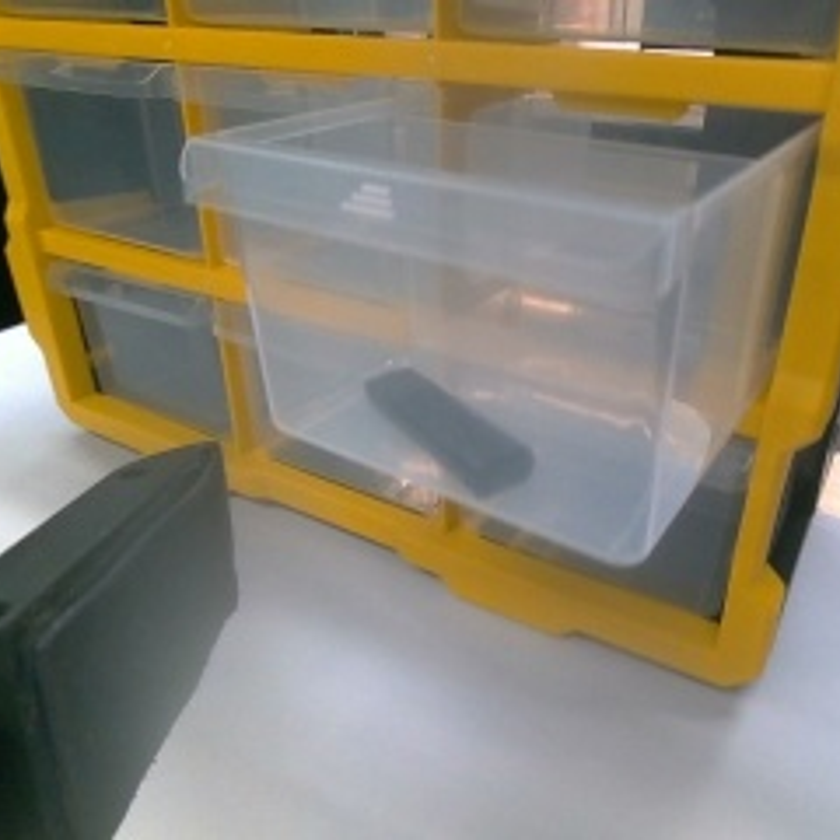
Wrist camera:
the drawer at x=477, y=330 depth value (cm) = 17.5
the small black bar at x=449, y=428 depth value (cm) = 18.7
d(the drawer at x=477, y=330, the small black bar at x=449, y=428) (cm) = 2.7
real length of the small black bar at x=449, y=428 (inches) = 1.8
